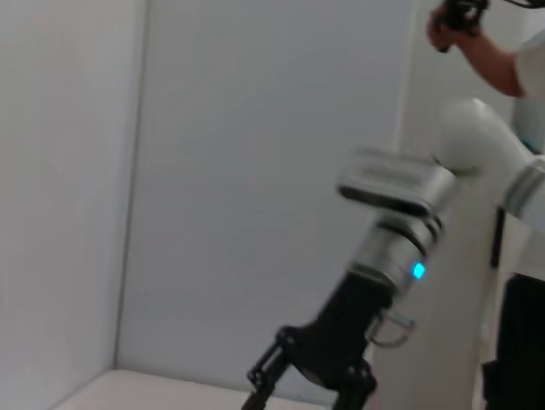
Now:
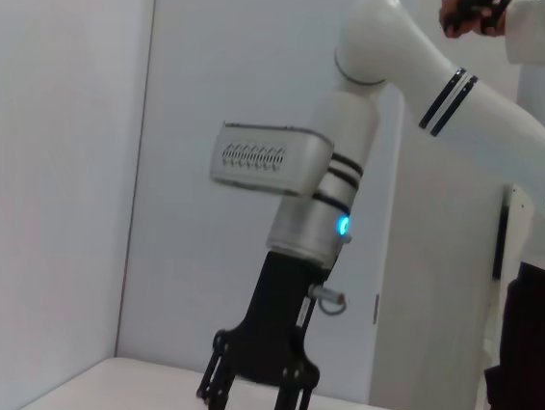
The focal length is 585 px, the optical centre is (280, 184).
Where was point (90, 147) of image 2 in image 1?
[85, 166]
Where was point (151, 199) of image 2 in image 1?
[148, 211]
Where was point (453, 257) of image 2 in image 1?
[451, 246]
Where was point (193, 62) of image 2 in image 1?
[186, 72]
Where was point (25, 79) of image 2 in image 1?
[16, 109]
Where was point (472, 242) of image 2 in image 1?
[470, 231]
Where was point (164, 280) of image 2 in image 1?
[162, 291]
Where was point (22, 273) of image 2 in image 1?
[20, 301]
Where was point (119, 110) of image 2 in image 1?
[113, 125]
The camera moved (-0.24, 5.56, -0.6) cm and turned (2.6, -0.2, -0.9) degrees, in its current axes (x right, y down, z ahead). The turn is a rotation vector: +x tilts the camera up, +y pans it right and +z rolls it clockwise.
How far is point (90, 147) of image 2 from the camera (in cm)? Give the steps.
In image 1: (85, 166)
Lens distortion: small
Without the rotation = (85, 166) rotated by (-2.6, 0.2, 0.9) degrees = (87, 190)
Shift in y = 190 - 147 = 43 px
Pixels from centre = 190 - 184 = 6 px
Depth = (focal length · move down - pixels from centre · move ahead) / shift = (585 · 5.56 - 6 · (-0.6)) / 43 = (3252.6 - (-3.6)) / 43 = 3256.2 / 43 = 75.7 cm
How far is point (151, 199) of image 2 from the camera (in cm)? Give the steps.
In image 1: (148, 211)
Lens distortion: small
Without the rotation = (148, 211) rotated by (-2.6, 0.2, 0.9) degrees = (149, 236)
Shift in y = 236 - 199 = 37 px
Pixels from centre = 236 - 184 = 52 px
Depth = (focal length · move down - pixels from centre · move ahead) / shift = (585 · 5.56 - 52 · (-0.6)) / 37 = (3252.6 - (-31.2)) / 37 = 3283.8 / 37 = 88.8 cm
